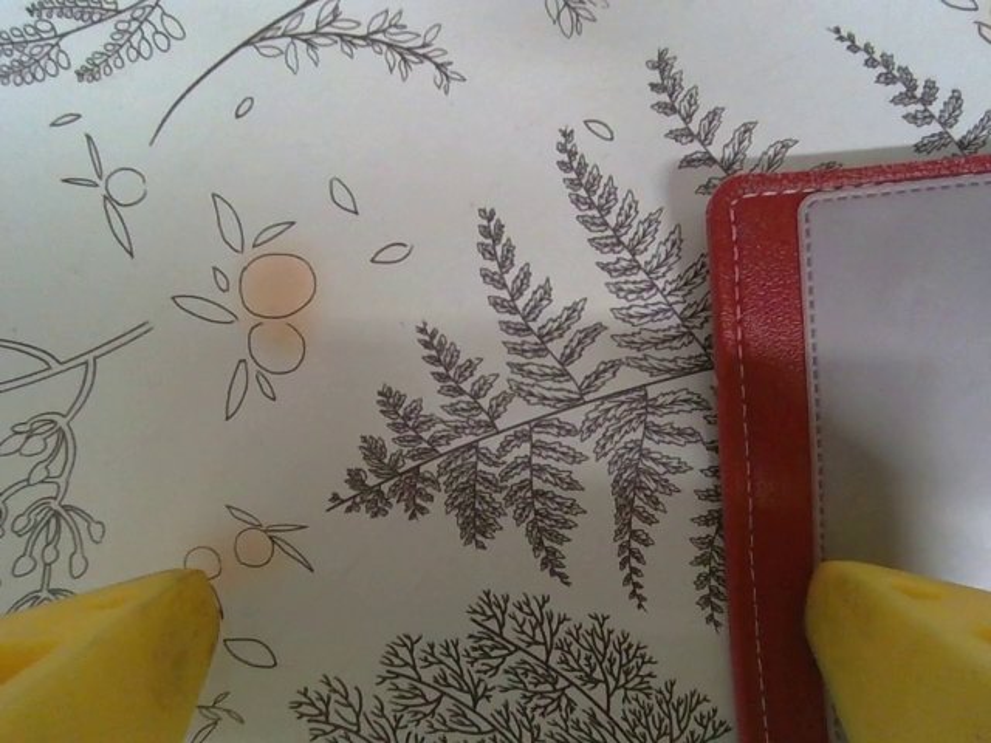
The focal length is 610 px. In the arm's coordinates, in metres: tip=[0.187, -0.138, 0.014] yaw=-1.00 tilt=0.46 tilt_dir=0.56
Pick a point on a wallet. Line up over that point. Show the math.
Wallet: at (852, 271)
Where the gripper would land: (512, 583)
Error right in the picture ≈ 0.053 m
Error up in the picture ≈ 0.049 m
Picture right, in the arm's axes = (cos(yaw), sin(yaw)) = (cos(-1.00), sin(-1.00)) = (0.540, -0.841)
Picture up, in the arm's axes = (-sin(yaw), cos(yaw)) = (0.841, 0.540)
Move = error right × picture right + error up × picture up = 0.053 × (0.540, -0.841) + 0.049 × (0.841, 0.540) = (0.070, -0.018) m
Goal = tip + move = (0.187, -0.138) + (0.070, -0.018) = (0.257, -0.156) m
Length of the move = √(0.070² + (-0.018)²) = 0.072 m
Already lined up (within 0.02 m)? 0.072 ≥ 0.02, so no
